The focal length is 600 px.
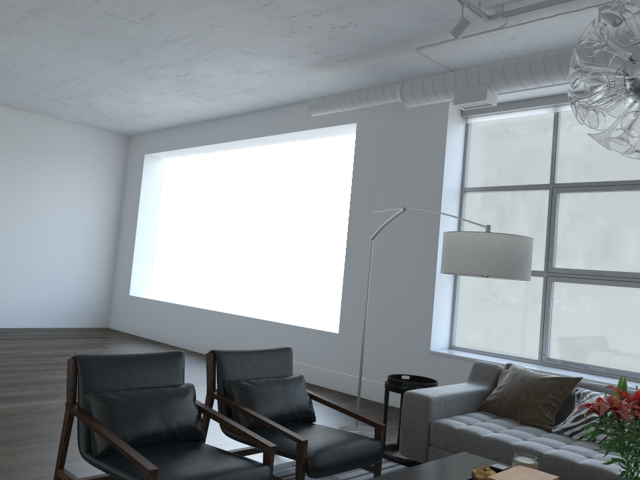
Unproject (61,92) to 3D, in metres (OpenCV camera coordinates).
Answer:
(-3.33, -1.89, 7.70)

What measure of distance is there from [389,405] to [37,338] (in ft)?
16.5

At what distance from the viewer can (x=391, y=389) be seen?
4.04m

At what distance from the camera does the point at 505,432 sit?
3399mm

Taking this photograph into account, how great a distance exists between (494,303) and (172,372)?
43.5 feet

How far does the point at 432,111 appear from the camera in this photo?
227 inches

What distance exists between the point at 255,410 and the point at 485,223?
13427 mm

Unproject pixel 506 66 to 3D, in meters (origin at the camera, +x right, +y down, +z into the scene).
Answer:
(1.41, -1.31, 4.47)

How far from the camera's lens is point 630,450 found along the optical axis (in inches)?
70.5

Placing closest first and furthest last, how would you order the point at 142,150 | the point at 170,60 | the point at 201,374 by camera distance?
the point at 170,60 < the point at 201,374 < the point at 142,150

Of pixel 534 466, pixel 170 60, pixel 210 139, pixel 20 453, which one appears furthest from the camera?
pixel 210 139

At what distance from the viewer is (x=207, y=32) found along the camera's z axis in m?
5.23

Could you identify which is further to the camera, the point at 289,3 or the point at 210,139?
the point at 210,139

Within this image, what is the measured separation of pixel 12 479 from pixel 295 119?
5.02m

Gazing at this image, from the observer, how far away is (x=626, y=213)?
58.1ft

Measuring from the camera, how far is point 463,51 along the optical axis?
201 inches

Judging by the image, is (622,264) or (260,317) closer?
(260,317)

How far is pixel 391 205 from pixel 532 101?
164 centimetres

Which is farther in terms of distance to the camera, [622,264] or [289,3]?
[622,264]

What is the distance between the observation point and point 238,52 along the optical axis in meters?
5.65

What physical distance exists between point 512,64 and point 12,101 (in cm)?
702

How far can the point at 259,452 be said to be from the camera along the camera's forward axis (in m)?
3.64

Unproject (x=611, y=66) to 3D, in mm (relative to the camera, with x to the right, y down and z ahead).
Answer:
(966, -576, 1956)
